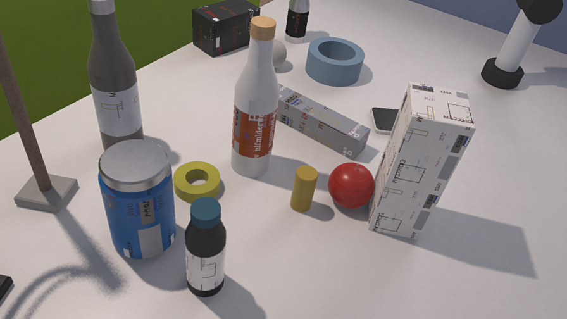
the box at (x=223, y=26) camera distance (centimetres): 86.4
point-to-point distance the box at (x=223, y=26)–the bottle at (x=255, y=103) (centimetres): 36.1
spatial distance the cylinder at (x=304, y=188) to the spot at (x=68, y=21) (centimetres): 68.4
